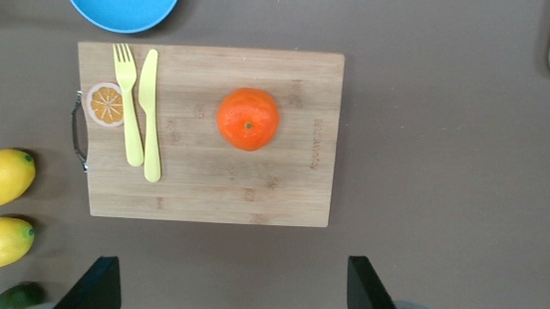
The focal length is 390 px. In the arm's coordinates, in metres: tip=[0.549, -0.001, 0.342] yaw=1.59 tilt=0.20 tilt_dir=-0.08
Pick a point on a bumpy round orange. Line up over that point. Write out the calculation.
Bumpy round orange: pixel (248, 117)
Where the gripper would land: (254, 102)
Error right in the image ≈ -0.007 m
Error up in the image ≈ -0.016 m
Image right, in the arm's axes = (cos(yaw), sin(yaw)) = (cos(1.59), sin(1.59)) = (-0.019, 1.000)
Image up, in the arm's axes = (-sin(yaw), cos(yaw)) = (-1.000, -0.019)
Move = error right × image right + error up × image up = -0.007 × (-0.019, 1.000) + (-0.016) × (-1.000, -0.019) = (0.016, -0.007) m
Target = tip + move = (0.549, -0.001) + (0.016, -0.007) = (0.565, -0.008) m
Distance to move = √(0.016² + (-0.007)²) = 0.017 m
Already lined up (within 0.02 m)? 0.017 < 0.02, so yes
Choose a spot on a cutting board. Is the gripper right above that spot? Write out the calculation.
Cutting board: pixel (277, 184)
Where the gripper would land: (254, 102)
Error right in the image ≈ 0.027 m
Error up in the image ≈ -0.128 m
Image right, in the arm's axes = (cos(yaw), sin(yaw)) = (cos(1.59), sin(1.59)) = (-0.019, 1.000)
Image up, in the arm's axes = (-sin(yaw), cos(yaw)) = (-1.000, -0.019)
Move = error right × image right + error up × image up = 0.027 × (-0.019, 1.000) + (-0.128) × (-1.000, -0.019) = (0.127, 0.029) m
Target = tip + move = (0.549, -0.001) + (0.127, 0.029) = (0.676, 0.028) m
Distance to move = √(0.127² + 0.029²) = 0.130 m
Lined up (within 0.02 m)? 0.130 ≥ 0.02, so no
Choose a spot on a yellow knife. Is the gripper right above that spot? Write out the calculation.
Yellow knife: pixel (148, 74)
Where the gripper would land: (254, 102)
Error right in the image ≈ -0.134 m
Error up in the image ≈ 0.026 m
Image right, in the arm's axes = (cos(yaw), sin(yaw)) = (cos(1.59), sin(1.59)) = (-0.019, 1.000)
Image up, in the arm's axes = (-sin(yaw), cos(yaw)) = (-1.000, -0.019)
Move = error right × image right + error up × image up = -0.134 × (-0.019, 1.000) + 0.026 × (-1.000, -0.019) = (-0.023, -0.134) m
Target = tip + move = (0.549, -0.001) + (-0.023, -0.134) = (0.526, -0.135) m
Distance to move = √((-0.023)² + (-0.134)²) = 0.136 m
Lined up (within 0.02 m)? 0.136 ≥ 0.02, so no
